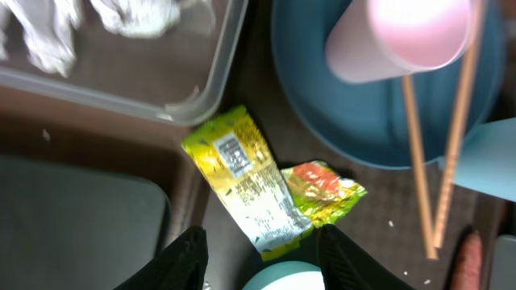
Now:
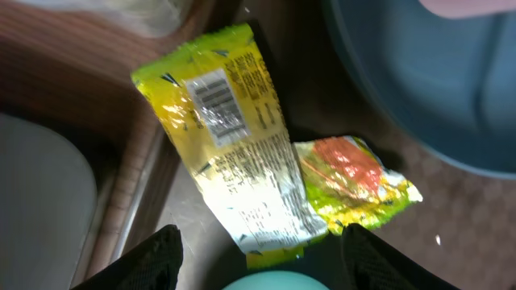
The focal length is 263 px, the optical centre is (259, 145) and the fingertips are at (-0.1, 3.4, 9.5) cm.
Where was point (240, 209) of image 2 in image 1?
[253, 217]
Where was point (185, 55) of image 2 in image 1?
[210, 127]
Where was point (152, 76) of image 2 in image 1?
[193, 142]
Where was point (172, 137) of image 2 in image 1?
[207, 176]
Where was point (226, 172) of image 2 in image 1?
[242, 193]
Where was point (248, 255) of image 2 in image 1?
[262, 253]
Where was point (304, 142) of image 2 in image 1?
[287, 169]
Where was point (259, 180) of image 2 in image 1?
[263, 195]
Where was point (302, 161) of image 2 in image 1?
[287, 181]
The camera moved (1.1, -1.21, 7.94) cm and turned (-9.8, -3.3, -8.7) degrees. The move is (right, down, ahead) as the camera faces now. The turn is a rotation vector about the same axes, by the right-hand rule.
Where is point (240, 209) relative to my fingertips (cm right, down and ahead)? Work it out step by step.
In image 1: (253, 217)
Lens distortion: small
Corrected for the turn = (253, 217) rotated by (9.8, 3.3, 8.7) degrees = (261, 170)
Shift in y = 170 - 209 = -39 px
Pixels from centre = 170 - 145 = 25 px
Depth = (focal length * move down - pixels from centre * move ahead) / shift = (263 * (-1.21) - 25 * 7.94) / (-39) = (-318.23 - 198.5) / (-39) = -516.73 / (-39) = 13.2 cm
Right of the camera = (x - centre x) * depth / focal length = (240 - 259) * 13.2 / 263 = -1.0 cm
Down from the camera = (y - centre y) * depth / focal length = (209 - 145) * 13.2 / 263 = 3.2 cm
Offset = (right, down, depth) - fingertips = (-1.0, 3.2, 13.2) - (-0.1, 3.4, 9.5) = (-0.9, -0.2, 3.7) cm
Would the fingertips close on that exact spot? no
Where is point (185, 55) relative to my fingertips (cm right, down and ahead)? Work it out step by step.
In image 1: (210, 127)
Lens distortion: small
Corrected for the turn = (210, 127) rotated by (9.8, 3.3, 8.7) degrees = (231, 75)
Shift in x = 231 - 185 = 46 px
Pixels from centre = 231 - 259 = -28 px
Depth = (focal length * move right - pixels from centre * move ahead) / shift = (263 * 1.1 - (-28) * 7.94) / 46 = (289.3 - (-222.32)) / 46 = 511.62 / 46 = 11.1 cm
Right of the camera = (x - centre x) * depth / focal length = (185 - 259) * 11.1 / 263 = -3.1 cm
Down from the camera = (y - centre y) * depth / focal length = (55 - 145) * 11.1 / 263 = -3.8 cm
Offset = (right, down, depth) - fingertips = (-3.1, -3.8, 11.1) - (-0.1, 3.4, 9.5) = (-3.0, -7.2, 1.6) cm
Would the fingertips close on that exact spot? no
